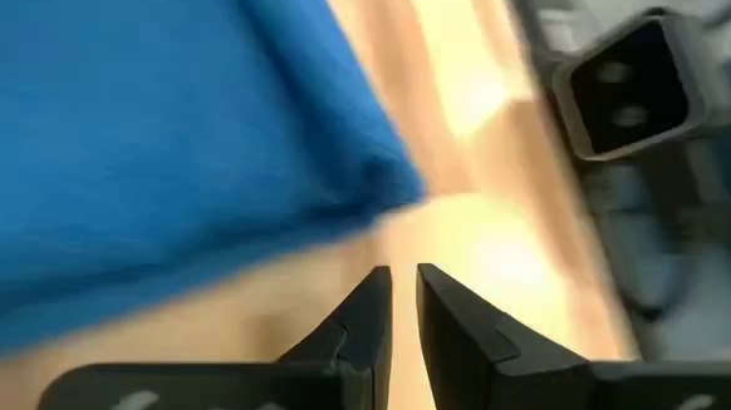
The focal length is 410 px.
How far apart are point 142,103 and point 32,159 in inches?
1.18

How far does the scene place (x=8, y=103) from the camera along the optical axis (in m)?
0.100

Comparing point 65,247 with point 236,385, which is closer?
point 236,385

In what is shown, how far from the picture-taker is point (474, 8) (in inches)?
7.77

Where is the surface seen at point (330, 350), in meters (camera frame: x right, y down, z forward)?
(-0.005, 0.022, 0.061)

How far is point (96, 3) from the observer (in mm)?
115

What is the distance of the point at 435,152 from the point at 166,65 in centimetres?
9.8

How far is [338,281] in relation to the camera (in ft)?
0.422

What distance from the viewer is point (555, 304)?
167 millimetres

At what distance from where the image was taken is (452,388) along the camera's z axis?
2.91 inches

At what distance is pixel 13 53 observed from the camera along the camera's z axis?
0.338 feet

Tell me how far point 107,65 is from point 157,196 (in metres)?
0.039

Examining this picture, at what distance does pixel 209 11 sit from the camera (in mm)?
130

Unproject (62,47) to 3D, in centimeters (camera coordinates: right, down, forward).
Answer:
(-8.1, -4.2, 10.8)

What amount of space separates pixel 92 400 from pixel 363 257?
0.336 ft

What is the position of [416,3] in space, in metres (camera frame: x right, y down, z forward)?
(0.022, -0.089, 0.180)

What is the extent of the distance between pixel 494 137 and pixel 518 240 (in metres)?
0.046

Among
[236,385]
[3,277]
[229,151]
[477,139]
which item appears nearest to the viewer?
[236,385]

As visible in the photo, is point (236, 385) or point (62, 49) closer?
point (236, 385)

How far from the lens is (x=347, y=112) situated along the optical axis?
122mm

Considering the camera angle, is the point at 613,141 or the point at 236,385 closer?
the point at 236,385

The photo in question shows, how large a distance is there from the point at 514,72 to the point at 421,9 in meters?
0.054

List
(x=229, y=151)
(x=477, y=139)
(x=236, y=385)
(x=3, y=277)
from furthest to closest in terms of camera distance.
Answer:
(x=477, y=139)
(x=229, y=151)
(x=3, y=277)
(x=236, y=385)
